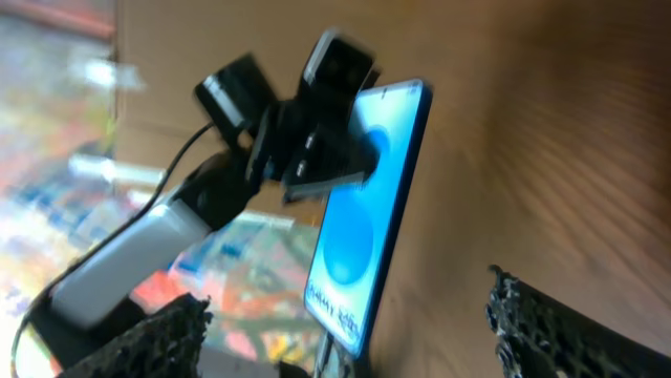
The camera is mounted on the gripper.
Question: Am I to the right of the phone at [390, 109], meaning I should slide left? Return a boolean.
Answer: false

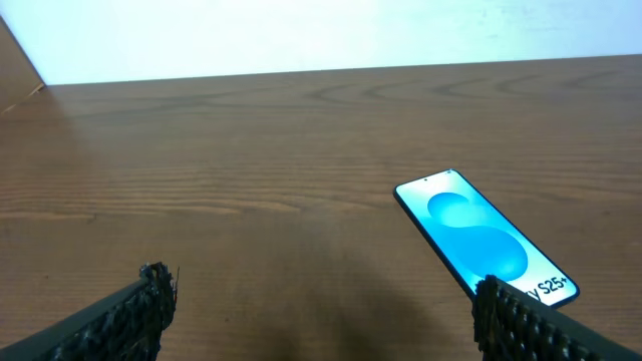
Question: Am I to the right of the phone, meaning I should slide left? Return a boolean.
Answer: false

